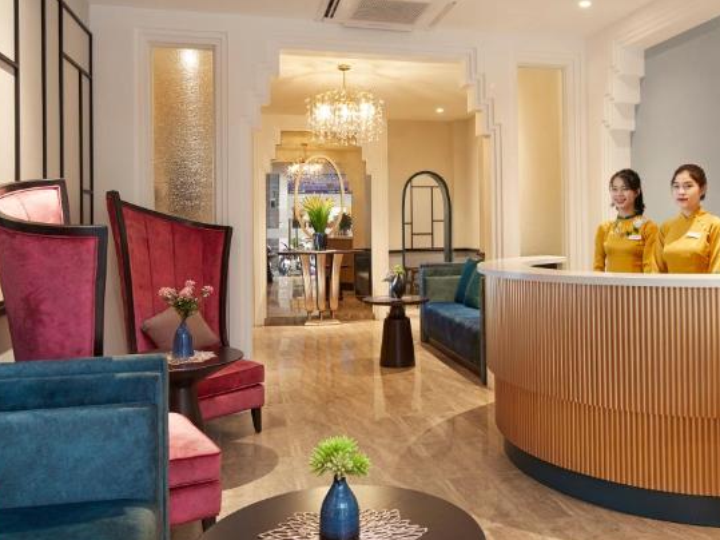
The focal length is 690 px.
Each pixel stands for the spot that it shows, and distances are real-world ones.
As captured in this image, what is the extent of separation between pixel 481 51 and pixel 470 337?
246cm

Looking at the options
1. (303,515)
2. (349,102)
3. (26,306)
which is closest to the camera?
(303,515)

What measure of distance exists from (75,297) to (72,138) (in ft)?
7.11

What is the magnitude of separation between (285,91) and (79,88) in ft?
13.4

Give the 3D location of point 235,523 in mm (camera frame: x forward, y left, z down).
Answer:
(1962, 326, 678)

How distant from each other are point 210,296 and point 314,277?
541cm

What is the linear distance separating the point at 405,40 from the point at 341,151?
6.15m

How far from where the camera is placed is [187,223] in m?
4.76

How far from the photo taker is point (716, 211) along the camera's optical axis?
15.8 feet

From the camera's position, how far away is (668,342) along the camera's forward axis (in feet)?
9.40

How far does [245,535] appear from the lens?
74.1 inches

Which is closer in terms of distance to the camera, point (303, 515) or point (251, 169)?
point (303, 515)

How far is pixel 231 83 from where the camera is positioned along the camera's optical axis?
528 centimetres

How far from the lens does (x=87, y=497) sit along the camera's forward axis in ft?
7.51

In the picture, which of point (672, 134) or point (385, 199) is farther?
point (385, 199)

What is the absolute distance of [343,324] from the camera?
30.7ft

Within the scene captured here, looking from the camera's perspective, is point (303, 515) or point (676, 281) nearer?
point (303, 515)

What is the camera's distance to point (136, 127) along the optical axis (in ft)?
17.0

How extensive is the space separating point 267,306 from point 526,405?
7.88 m

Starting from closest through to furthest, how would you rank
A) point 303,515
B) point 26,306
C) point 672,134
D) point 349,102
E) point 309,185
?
point 303,515 < point 26,306 < point 672,134 < point 349,102 < point 309,185

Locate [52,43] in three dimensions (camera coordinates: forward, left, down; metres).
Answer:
(4.18, 1.79, -1.35)

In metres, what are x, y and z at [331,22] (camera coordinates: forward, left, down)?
(5.31, 0.21, -1.95)

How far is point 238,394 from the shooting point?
4.28m
